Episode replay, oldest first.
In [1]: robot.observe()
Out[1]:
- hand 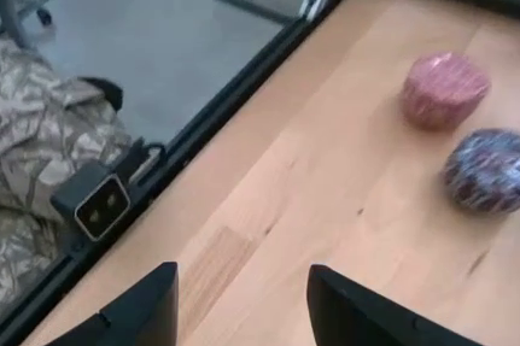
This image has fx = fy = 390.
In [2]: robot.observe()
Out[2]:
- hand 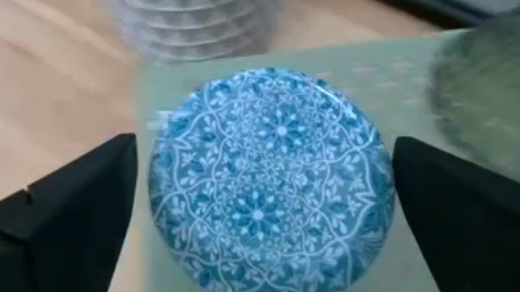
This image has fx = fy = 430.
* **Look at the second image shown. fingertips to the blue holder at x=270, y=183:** 1.7 cm.
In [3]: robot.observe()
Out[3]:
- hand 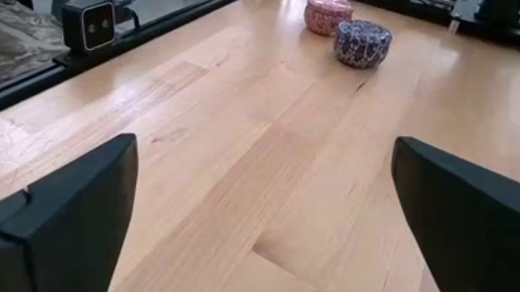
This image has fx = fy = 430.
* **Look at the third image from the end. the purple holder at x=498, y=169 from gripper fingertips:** 26.0 cm.
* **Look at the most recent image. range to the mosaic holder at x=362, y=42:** 47.2 cm.
